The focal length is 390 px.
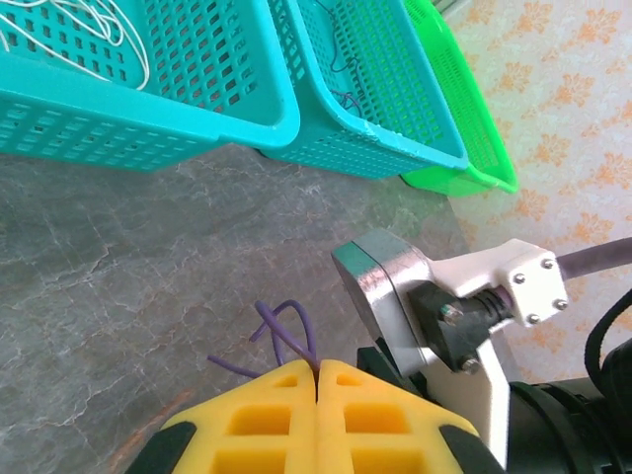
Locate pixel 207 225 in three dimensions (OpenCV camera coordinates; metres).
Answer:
(-0.074, -0.009, 0.280)

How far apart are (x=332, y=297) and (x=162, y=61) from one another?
0.231 metres

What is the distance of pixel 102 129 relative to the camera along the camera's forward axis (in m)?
0.179

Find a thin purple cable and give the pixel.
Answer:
[270,318]

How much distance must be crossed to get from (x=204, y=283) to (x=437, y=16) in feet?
2.269

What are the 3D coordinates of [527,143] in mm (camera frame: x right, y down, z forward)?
(368, -160, 655)

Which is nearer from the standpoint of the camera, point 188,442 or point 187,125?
point 188,442

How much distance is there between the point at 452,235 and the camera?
60.7cm

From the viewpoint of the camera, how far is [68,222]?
21.4 centimetres

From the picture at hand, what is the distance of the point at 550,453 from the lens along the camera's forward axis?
0.460ft

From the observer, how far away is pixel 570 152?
2.021ft

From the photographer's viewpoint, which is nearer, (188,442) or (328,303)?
(188,442)

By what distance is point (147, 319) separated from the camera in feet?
0.737

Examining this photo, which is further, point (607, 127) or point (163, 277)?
point (607, 127)

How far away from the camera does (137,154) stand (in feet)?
0.712

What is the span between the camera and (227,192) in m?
0.306

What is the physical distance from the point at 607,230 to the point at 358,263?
2.087 ft

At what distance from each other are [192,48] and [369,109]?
28.9 cm
